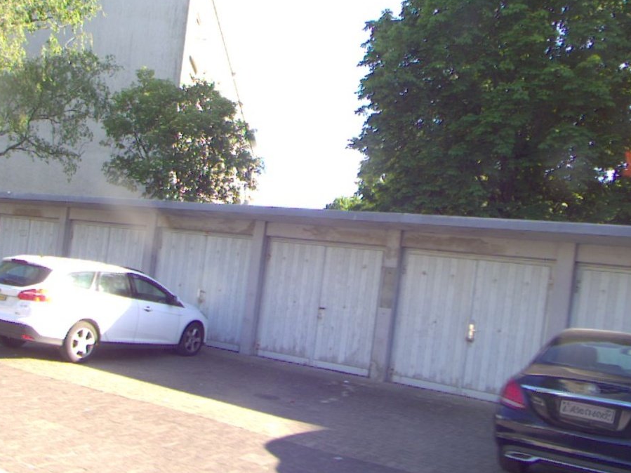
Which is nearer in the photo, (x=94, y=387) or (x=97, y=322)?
(x=94, y=387)

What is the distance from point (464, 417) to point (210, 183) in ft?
55.0

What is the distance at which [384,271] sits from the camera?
12.3m

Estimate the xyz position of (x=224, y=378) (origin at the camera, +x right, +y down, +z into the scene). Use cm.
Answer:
(-146, 219, 1091)

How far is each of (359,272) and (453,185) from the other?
869 centimetres

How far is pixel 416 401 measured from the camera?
1058 cm

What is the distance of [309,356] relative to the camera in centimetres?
1277

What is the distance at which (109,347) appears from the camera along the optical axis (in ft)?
34.9

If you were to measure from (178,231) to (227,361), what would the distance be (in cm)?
346

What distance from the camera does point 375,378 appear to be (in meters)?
11.9

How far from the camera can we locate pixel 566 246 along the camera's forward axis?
10.7 m

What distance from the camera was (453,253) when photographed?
11.7m

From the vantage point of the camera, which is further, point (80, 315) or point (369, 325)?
point (369, 325)

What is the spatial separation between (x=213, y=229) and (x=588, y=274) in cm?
717

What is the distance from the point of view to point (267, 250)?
13501 millimetres

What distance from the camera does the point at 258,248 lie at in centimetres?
1347

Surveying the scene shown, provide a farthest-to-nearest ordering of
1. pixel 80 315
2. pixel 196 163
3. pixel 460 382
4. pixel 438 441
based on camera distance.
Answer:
pixel 196 163
pixel 460 382
pixel 80 315
pixel 438 441

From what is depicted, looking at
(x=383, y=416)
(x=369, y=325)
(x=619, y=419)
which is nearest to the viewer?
(x=619, y=419)

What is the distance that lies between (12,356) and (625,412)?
827cm

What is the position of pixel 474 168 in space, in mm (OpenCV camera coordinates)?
(5299, -2149, 23702)

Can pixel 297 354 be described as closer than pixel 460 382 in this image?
No

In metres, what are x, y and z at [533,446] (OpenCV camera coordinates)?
(1.79, 1.67, 5.65)

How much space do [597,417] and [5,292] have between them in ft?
26.2
